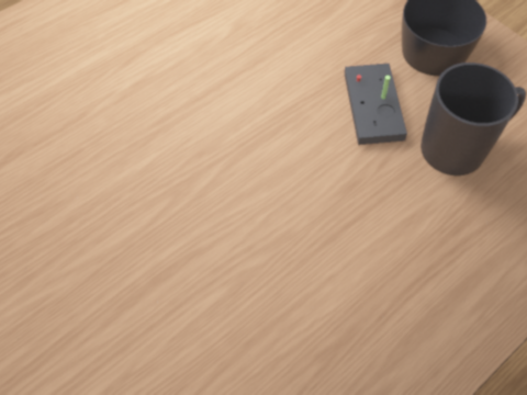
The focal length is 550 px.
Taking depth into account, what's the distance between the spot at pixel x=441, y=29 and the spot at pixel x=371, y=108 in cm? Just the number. 21.3
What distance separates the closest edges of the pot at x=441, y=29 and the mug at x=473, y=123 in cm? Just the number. 7.4
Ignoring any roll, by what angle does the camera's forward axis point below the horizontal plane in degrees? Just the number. 60
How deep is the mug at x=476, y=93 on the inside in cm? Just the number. 11.0
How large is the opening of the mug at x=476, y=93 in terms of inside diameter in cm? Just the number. 9.2
